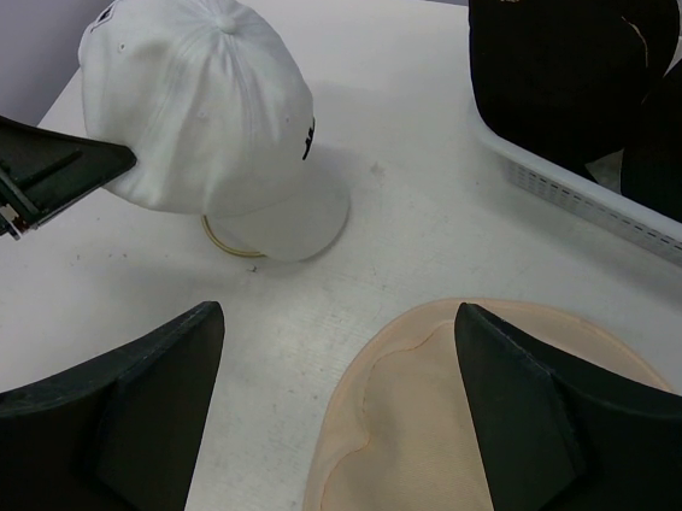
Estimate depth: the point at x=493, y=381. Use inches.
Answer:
4.3 in
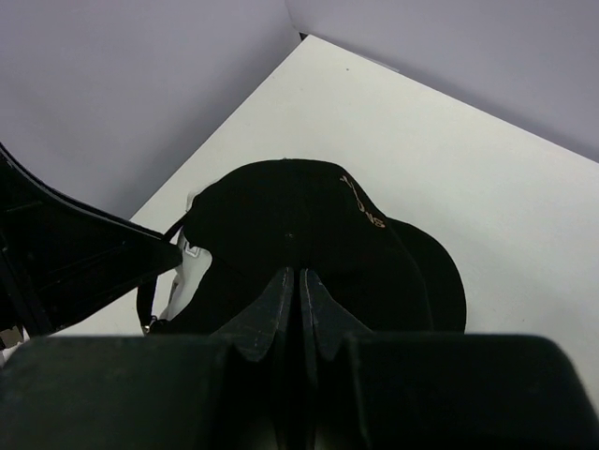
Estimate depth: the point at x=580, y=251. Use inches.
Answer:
14.6 in
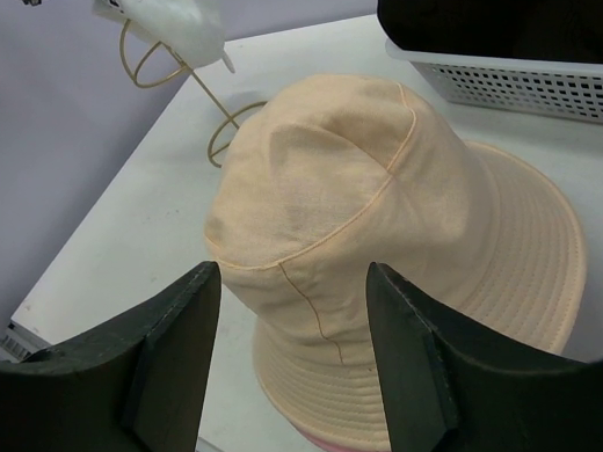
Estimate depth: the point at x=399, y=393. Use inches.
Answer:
3.9 in
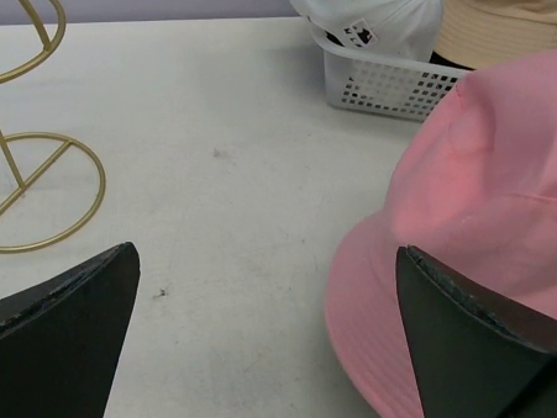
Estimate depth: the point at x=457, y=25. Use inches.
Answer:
20.7 in
